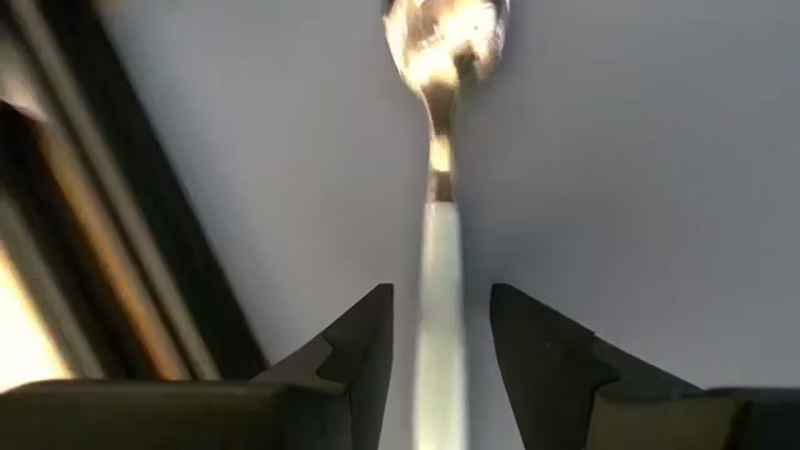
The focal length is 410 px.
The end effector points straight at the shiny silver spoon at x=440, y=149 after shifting 0.1 cm left and 4.0 cm up.
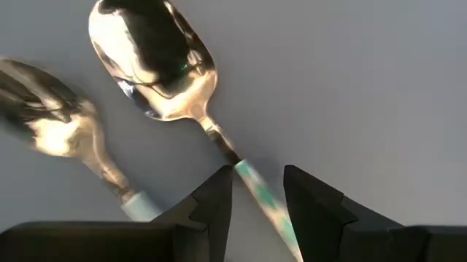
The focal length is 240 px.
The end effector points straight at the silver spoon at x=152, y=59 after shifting 4.1 cm left and 5.1 cm up.
